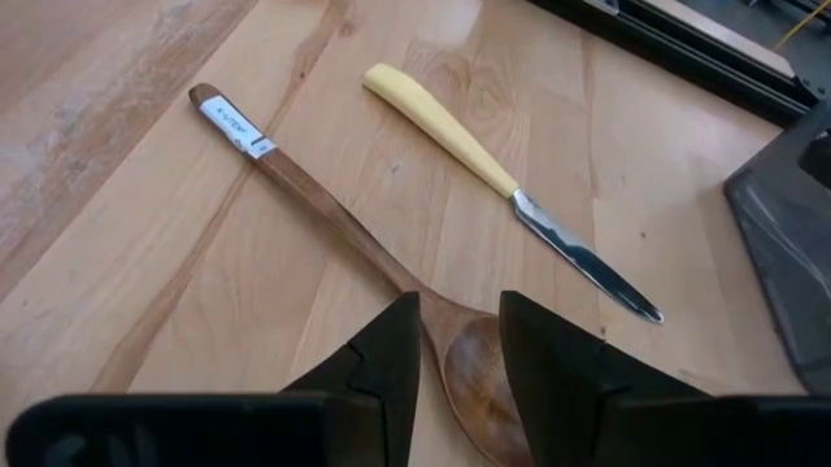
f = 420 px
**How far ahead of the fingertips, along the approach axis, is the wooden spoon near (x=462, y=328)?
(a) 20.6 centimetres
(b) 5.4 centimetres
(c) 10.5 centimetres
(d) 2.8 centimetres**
b

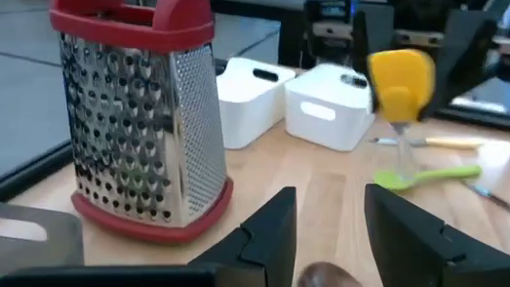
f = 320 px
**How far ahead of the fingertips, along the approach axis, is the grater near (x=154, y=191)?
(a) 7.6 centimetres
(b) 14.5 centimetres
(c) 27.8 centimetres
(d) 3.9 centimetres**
b

